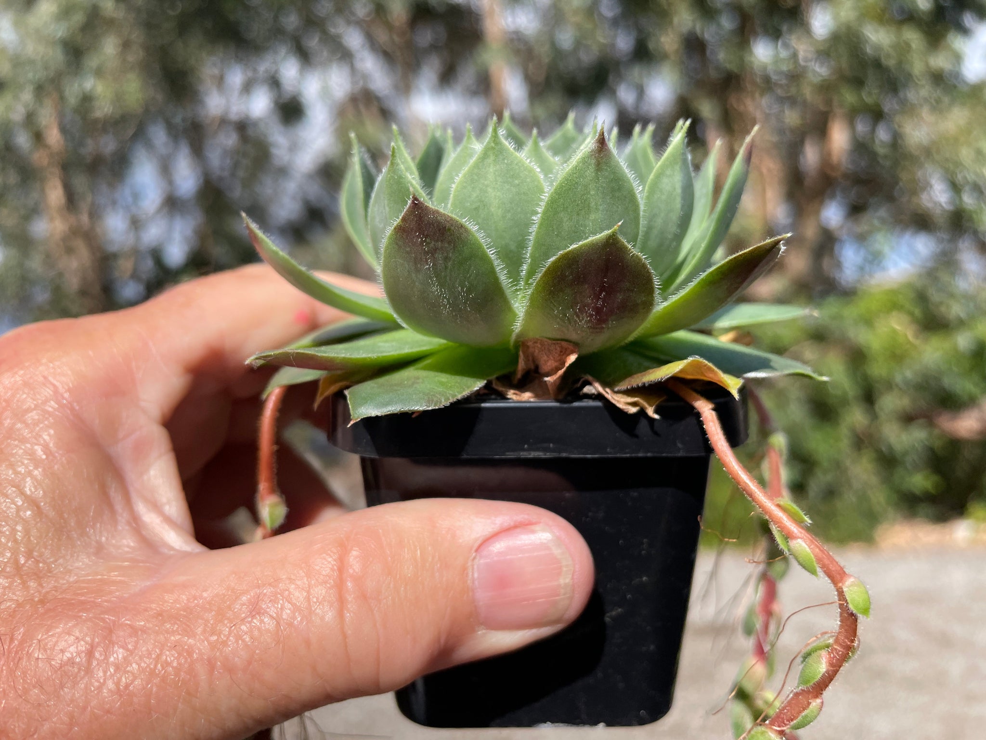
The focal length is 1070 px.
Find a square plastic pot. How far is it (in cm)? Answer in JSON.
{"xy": [610, 515], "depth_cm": 16.8}
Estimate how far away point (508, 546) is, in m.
0.16
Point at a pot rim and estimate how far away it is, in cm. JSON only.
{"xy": [536, 428], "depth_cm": 15.7}
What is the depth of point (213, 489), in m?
0.24
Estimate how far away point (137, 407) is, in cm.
19.5
